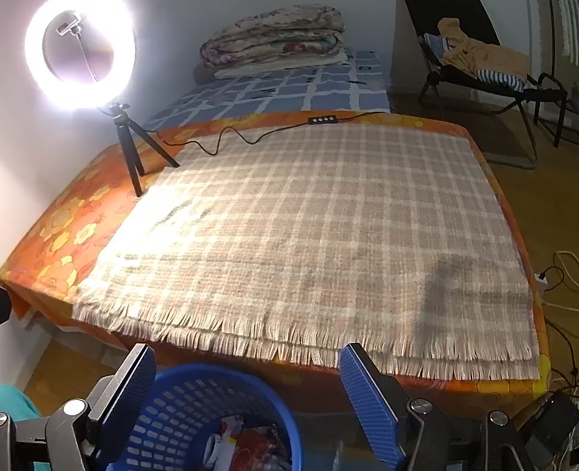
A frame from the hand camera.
Query: Give me the depth of the surface at (338, 310). Measure in cm.
Result: ~30.9 centimeters
Query: From the camera's point of view, how much farther is the surface at (319, 146) than the surface at (141, 302)? Measure in cm.
Result: ~21.3 centimeters
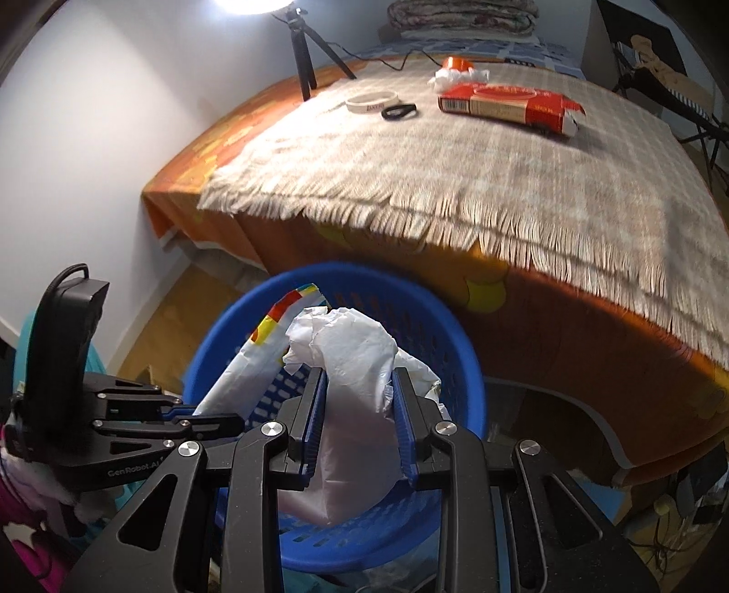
Query: Give me the depth of the surface at (369, 369). Measure in cm.
Result: ~11.4 centimeters
Query: From the camera's point of view, how much farther is the surface at (170, 328) than the surface at (331, 177)? Measure in cm.
Result: ~44.6 centimeters
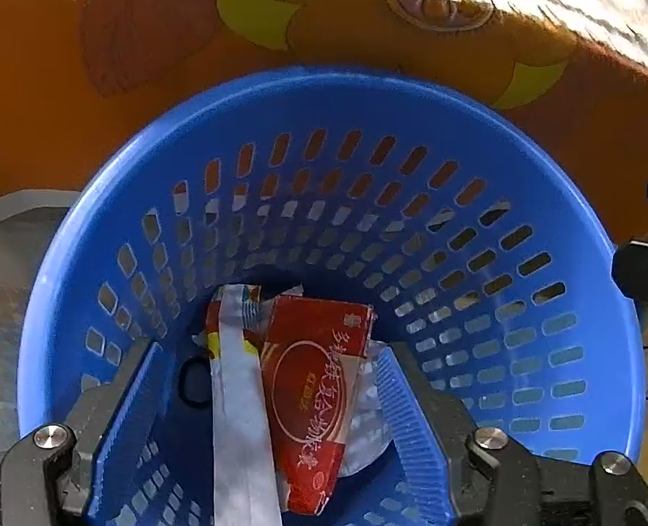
Query: Give me the depth of the surface at (366, 324). Measure in cm.
Result: ~31.3 centimeters
Query: From the camera's point of view, how much farther is the surface at (613, 71) than the surface at (153, 524)? Measure in cm.
Result: ~2.8 centimeters
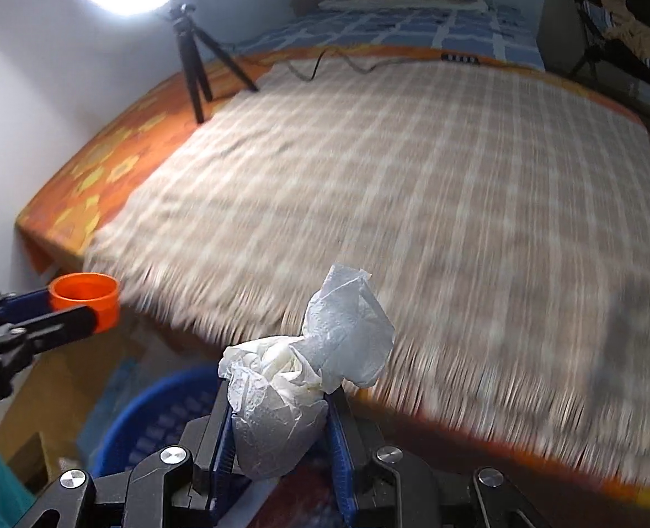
Query: Give me the depth of the surface at (301, 352). Measure in cm.
Result: ~10.6 centimeters
Query: From the camera's point of view, how much farther is the surface at (236, 497) than the surface at (505, 224)? Measure in cm.
Result: ~12.3 centimeters
